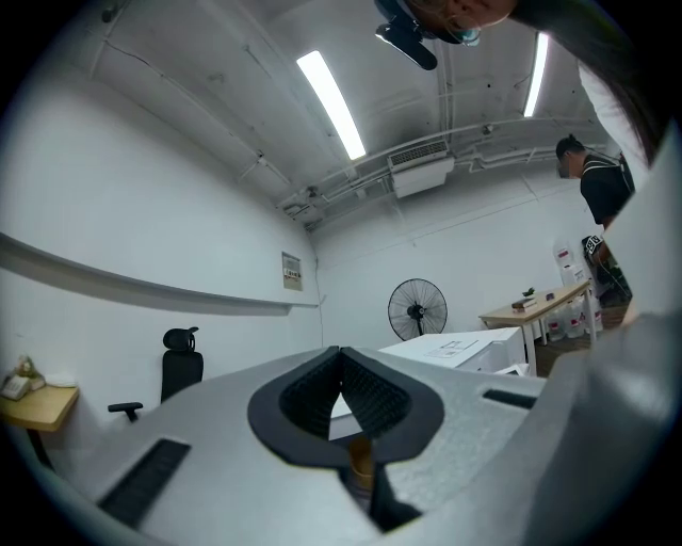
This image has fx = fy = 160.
Input: How far from the camera would you say pixel (434, 245) is, in metres? A rough figure will do. Format: JSON
Output: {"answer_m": 2.3}
Input: How far from the camera would you say pixel (274, 335) is, in metres? A rough figure will do. Format: JSON
Output: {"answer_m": 1.8}
Input: How far from the camera would you say pixel (361, 325) is, in metres? A rough figure will do. Format: JSON
Output: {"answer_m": 2.4}
Input: How far from the camera would you say pixel (289, 275) is, in metres? A rough figure will do. Format: JSON
Output: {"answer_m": 2.2}
Input: How far from the camera would you say pixel (320, 318) is, in metres? A rough figure will do. Format: JSON
Output: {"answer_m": 2.8}
Input: How far from the camera would you say pixel (448, 256) is, in metres? A rough figure will do. Format: JSON
Output: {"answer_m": 2.1}
